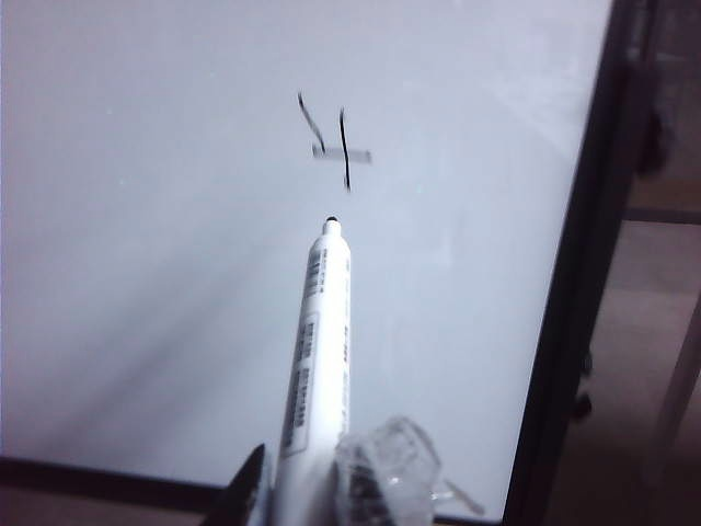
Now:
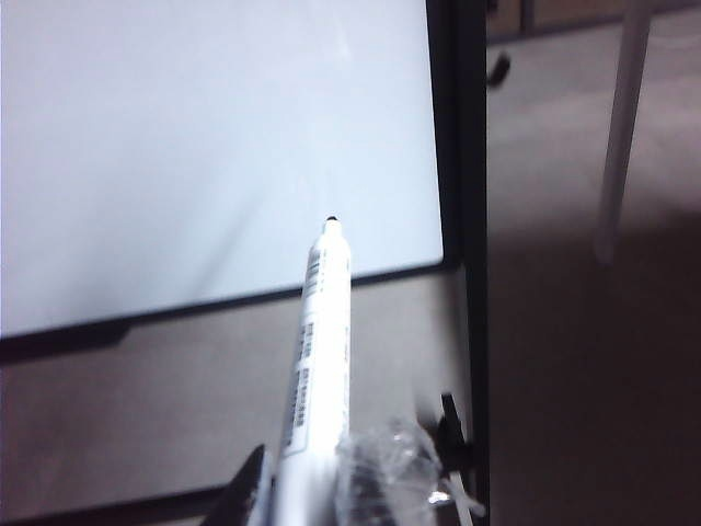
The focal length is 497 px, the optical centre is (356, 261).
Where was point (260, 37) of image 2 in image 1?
[406, 349]
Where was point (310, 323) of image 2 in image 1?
moved
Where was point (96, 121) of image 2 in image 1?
[271, 364]
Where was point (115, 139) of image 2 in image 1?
[278, 378]
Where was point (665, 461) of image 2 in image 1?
out of view
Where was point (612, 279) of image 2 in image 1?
[654, 506]
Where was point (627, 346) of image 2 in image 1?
out of view
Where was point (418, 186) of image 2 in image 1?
[494, 467]
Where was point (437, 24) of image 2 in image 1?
[540, 375]
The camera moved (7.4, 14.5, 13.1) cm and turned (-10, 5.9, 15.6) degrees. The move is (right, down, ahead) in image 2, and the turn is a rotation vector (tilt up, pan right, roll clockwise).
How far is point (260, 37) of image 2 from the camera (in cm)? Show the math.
Match in image 1: (406, 349)
Lens distortion: small
Corrected for the turn = (406, 349) rotated by (10, -5.9, -15.6) degrees = (365, 253)
Parallax in y = 253 - 37 = 216 px
Pixels from centre = 253 - 261 = -8 px
Depth = (focal length · move down - pixels from centre · move ahead) / parallax = (497 · 14.5 - (-8) · 13.1) / 216 = (7206.5 - (-104.8)) / 216 = 7311.3 / 216 = 33.8 cm
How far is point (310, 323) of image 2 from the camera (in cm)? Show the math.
Match in image 1: it moved, so can't triangulate
Depth by eye ≈ 12.5 cm
